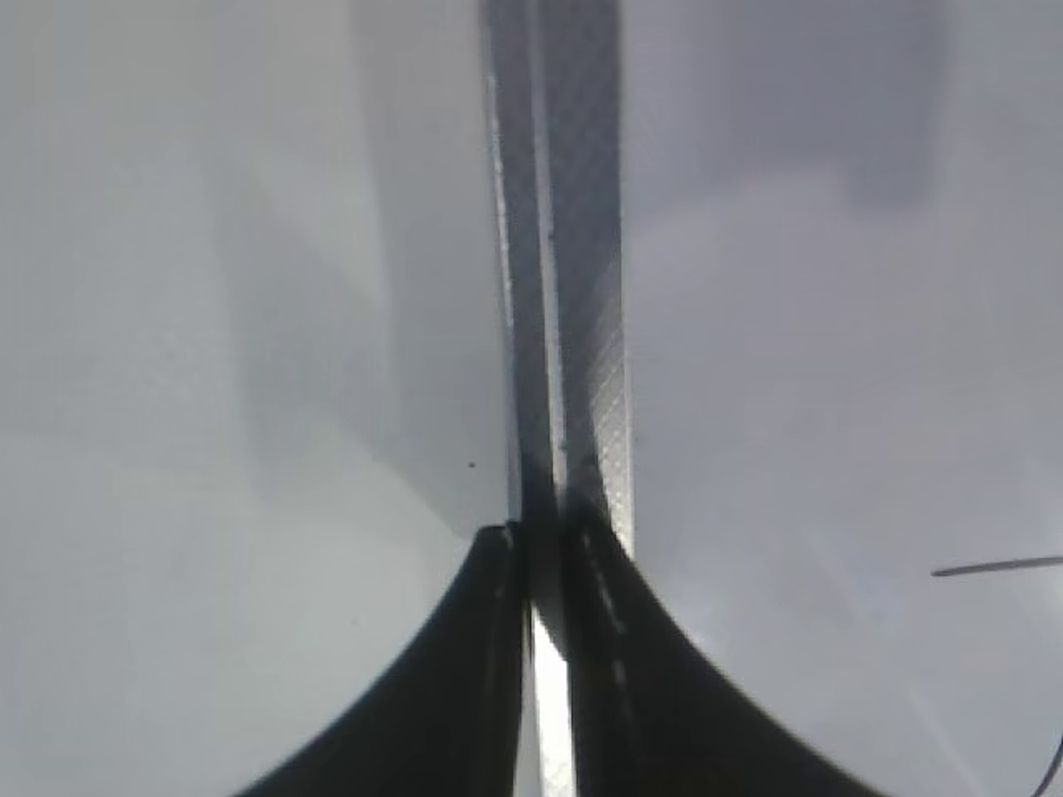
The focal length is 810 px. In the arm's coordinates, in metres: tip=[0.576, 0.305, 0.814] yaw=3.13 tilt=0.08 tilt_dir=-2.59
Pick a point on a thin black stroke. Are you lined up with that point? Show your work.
Thin black stroke: pixel (1038, 560)
Spot straight below the gripper: (537, 526)
Gap right in the image: about 0.093 m
Gap up in the image: about -0.009 m
Image right, in the arm's axes = (cos(yaw), sin(yaw)) = (cos(3.13), sin(3.13)) = (-1.000, 0.012)
Image up, in the arm's axes = (-sin(yaw), cos(yaw)) = (-0.012, -1.000)
Move = gap right * image right + gap up * image up = 0.093 * (-1.000, 0.012) + (-0.009) * (-0.012, -1.000) = (-0.093, 0.010) m
Target = tip + move = (0.576, 0.305) + (-0.093, 0.010) = (0.483, 0.315) m
Distance to move = sqrt((-0.093)^2 + 0.010^2) = 0.094 m
Lined up (within 0.02 m)? 0.094 >= 0.02, so no
